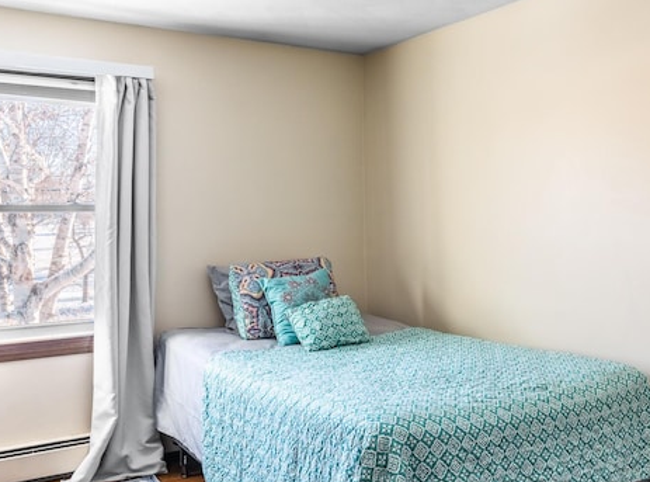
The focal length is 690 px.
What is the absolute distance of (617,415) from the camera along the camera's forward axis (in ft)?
8.55

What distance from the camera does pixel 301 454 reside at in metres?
2.39

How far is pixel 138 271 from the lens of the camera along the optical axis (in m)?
3.67

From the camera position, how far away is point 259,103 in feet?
13.6

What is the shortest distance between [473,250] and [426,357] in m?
0.91

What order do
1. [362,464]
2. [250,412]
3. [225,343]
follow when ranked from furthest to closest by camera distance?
[225,343] > [250,412] > [362,464]

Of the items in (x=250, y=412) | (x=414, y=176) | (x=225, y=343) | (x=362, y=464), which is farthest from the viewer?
(x=414, y=176)

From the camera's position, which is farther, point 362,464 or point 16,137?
point 16,137

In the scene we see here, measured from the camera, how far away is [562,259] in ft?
10.7

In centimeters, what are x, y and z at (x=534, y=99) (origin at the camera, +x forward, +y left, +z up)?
(337, -104, 70)

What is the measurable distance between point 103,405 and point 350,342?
1320mm

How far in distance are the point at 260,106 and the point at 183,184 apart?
68 centimetres

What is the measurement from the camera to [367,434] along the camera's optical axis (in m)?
2.11

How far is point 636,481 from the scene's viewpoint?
2.60 meters

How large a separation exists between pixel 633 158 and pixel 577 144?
0.30m

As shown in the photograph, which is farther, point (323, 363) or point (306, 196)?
point (306, 196)

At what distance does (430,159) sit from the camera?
4.05 meters

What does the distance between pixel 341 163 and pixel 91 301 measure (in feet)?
5.74

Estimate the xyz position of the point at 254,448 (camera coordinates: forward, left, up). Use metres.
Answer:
(2.68, 0.27, -0.81)

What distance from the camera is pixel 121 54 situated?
12.2 ft

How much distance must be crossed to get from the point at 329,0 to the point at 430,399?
6.59ft

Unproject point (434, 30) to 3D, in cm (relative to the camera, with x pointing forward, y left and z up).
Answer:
(394, -63, 122)
